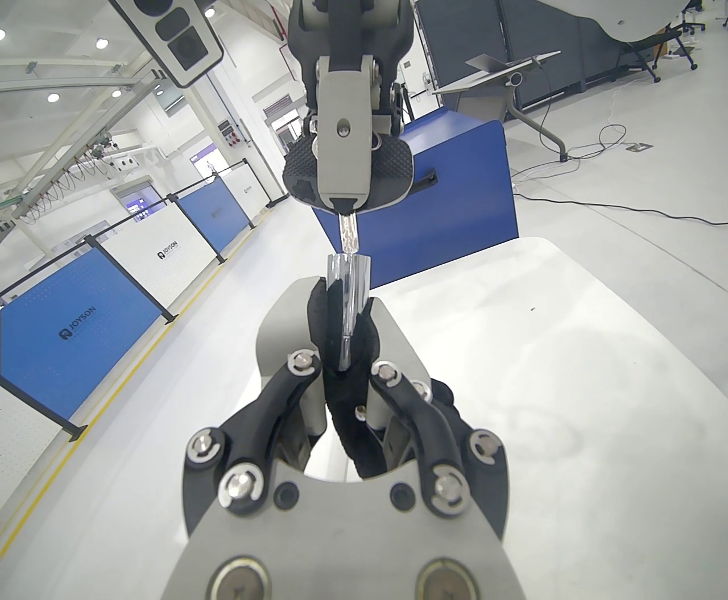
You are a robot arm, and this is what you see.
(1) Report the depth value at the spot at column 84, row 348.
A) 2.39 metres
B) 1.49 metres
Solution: A)
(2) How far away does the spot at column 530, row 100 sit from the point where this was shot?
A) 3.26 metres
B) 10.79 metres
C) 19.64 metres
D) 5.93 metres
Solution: A)
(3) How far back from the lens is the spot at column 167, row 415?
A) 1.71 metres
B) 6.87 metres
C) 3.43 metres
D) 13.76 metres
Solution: A)
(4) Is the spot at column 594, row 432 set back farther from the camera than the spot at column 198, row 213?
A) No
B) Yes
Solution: A)
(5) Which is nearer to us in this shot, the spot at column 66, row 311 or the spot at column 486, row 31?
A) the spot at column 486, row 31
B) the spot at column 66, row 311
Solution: B)
